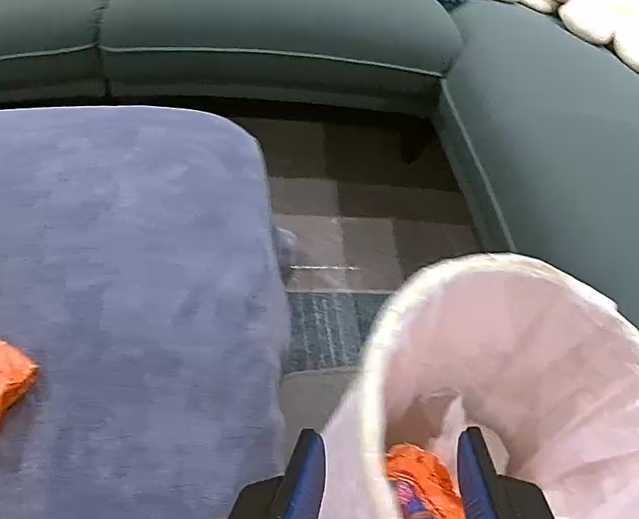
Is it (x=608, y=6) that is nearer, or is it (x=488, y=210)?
(x=488, y=210)

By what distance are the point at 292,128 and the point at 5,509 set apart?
108.7 cm

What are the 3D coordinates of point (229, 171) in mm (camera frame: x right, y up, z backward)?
(-80, 78, -429)

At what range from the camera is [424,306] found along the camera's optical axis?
0.270 metres

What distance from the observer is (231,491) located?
0.260 m

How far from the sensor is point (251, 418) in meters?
0.292

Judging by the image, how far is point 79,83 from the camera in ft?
2.787

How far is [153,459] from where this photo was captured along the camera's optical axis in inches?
10.34

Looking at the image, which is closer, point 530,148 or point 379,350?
point 379,350

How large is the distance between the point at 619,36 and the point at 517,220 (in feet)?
2.749

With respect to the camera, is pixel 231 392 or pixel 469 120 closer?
pixel 231 392

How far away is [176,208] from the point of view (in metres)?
0.392

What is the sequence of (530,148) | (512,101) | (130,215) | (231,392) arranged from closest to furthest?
(231,392) < (130,215) < (530,148) < (512,101)

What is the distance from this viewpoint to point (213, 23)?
2.648ft

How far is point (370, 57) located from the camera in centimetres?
88.9

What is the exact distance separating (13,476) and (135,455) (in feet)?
0.271

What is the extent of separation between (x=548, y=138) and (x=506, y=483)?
0.725 m

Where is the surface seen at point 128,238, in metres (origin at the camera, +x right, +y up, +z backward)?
(-0.148, 0.019, -0.363)

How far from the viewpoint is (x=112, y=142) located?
0.429 m

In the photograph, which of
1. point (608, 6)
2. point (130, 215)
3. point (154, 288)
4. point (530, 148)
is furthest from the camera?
point (608, 6)

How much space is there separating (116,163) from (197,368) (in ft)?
0.704

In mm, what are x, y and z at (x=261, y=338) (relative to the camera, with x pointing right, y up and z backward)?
(-40, -53, -331)

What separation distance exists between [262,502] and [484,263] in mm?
235
